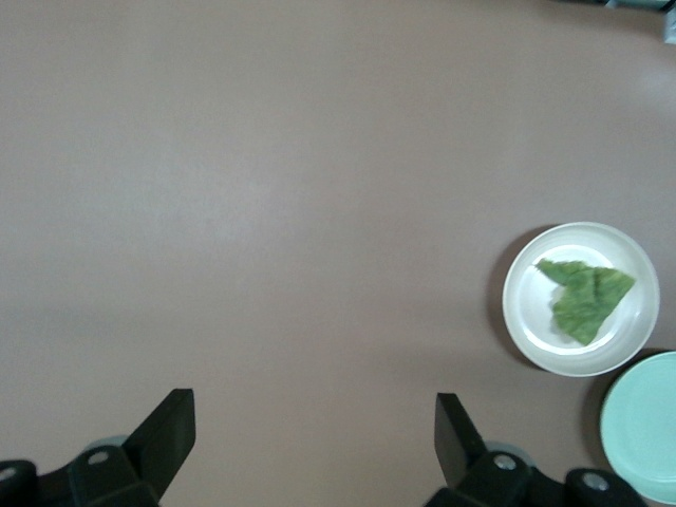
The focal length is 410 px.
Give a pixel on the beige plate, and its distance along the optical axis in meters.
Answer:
[528, 317], 0.532 meters

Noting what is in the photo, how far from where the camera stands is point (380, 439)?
0.546 metres

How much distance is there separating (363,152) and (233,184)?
0.177m

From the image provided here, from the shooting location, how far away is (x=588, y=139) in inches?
21.15

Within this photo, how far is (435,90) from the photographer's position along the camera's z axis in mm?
538

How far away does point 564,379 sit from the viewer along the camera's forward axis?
0.543 m

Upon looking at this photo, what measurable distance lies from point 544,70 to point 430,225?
0.837 feet

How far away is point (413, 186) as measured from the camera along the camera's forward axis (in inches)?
21.27

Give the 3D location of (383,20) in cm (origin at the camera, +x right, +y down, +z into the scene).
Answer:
(5.6, -31.4, 53.8)

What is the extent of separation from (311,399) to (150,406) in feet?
0.713

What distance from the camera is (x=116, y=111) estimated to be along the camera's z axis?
543 millimetres

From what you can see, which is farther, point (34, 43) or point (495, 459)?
point (34, 43)

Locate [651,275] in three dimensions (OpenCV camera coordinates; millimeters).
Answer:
(396, 22, 518)

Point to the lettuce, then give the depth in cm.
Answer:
(585, 298), 52.4 cm

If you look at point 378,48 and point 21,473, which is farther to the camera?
point 378,48

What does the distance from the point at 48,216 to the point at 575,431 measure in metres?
0.764

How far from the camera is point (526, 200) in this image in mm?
539

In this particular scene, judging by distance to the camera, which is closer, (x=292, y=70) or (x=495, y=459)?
(x=495, y=459)

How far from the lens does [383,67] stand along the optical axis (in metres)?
0.539
